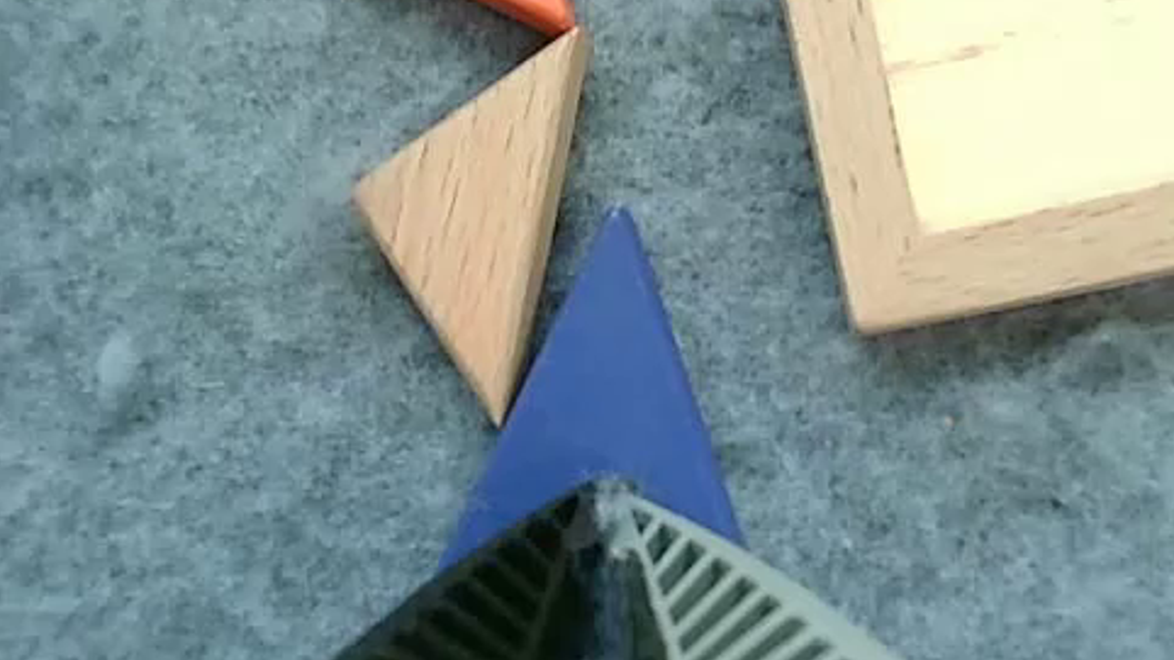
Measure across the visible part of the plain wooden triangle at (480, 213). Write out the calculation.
Physical size ~ 2.4 cm
Opposite edges: (360, 187), (553, 229)
Size in pixels = sqrt((553 - 360)**2 + (229 - 187)**2) = 198 px
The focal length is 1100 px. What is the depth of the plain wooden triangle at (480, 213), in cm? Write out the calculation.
Distance from the camera = focal length * physical size / size in pixels = 1100 * 2.4 / 198 = 13.3 cm
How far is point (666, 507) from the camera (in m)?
0.125
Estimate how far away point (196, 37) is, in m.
0.147
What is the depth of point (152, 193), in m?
0.146
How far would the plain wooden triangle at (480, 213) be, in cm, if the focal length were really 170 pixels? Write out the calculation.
Distance from the camera = focal length * physical size / size in pixels = 170 * 2.4 / 198 = 2.1 cm
